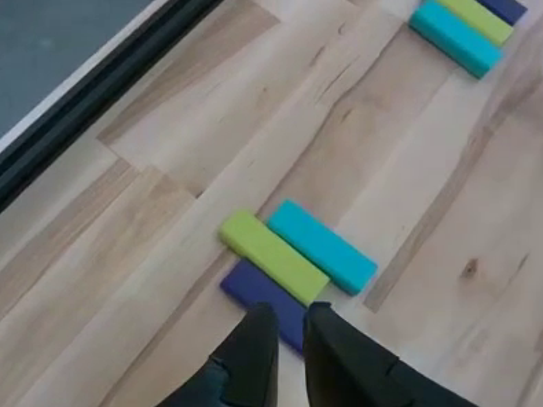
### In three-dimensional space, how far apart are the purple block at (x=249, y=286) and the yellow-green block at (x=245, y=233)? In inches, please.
1.4 inches.

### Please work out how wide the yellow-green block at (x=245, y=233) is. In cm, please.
2.3 centimetres.

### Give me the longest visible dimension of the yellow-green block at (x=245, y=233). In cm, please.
7.7 centimetres.

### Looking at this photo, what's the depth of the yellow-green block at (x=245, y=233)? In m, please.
0.293 metres.

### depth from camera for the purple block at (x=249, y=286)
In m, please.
0.283 metres.

